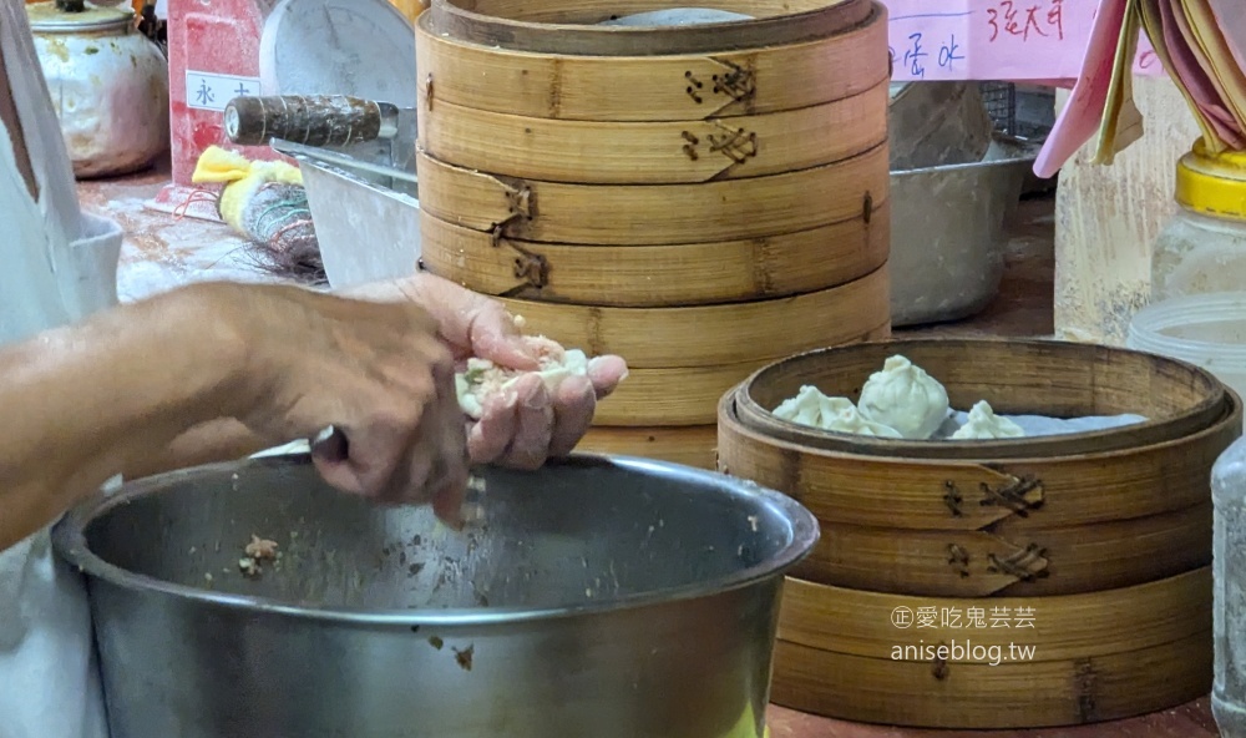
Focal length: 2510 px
**So how long's the metal bowl rim at pixel (476,615) in feet?**
1.2

**So how long's the bamboo steamer basket at pixel (653,143) in feet?**
1.0

